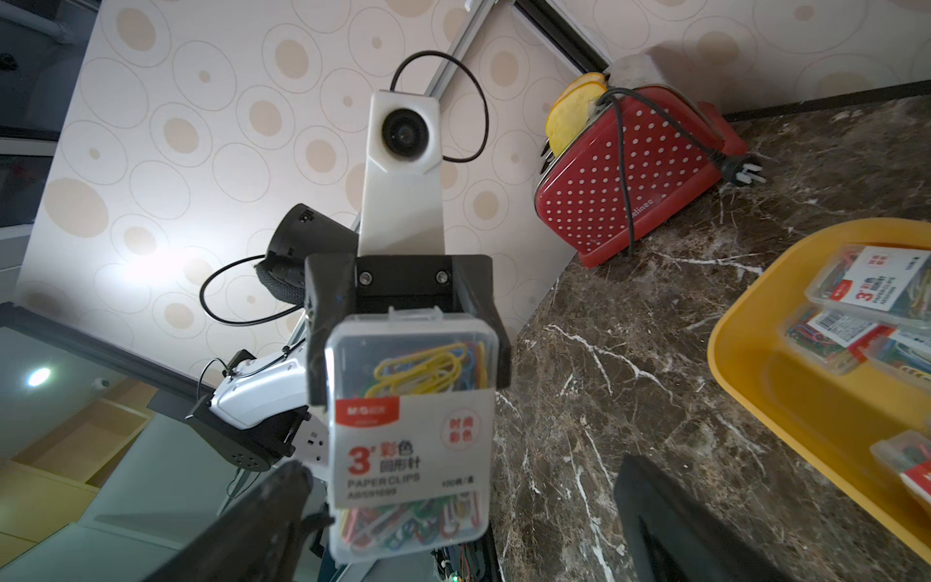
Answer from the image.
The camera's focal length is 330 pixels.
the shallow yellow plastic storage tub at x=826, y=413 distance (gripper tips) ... 34.1 cm
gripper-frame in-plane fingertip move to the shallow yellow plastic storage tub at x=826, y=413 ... 29.2 cm to the right; 11.4 cm down
